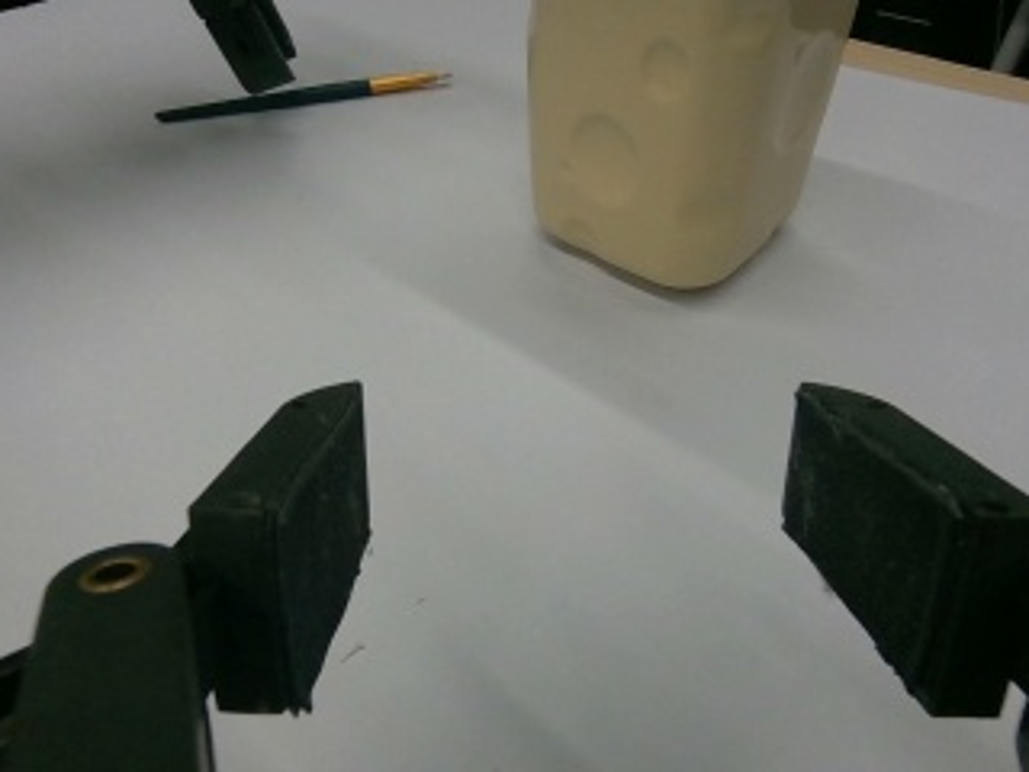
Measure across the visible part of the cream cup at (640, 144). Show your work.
Actual span ≈ 9.7 cm
Opposite edges: (532, 144), (815, 144)
Span in pixels = 815 - 532 = 283 px
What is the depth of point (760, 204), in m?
0.225
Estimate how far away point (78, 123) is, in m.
0.355
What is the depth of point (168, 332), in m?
0.240
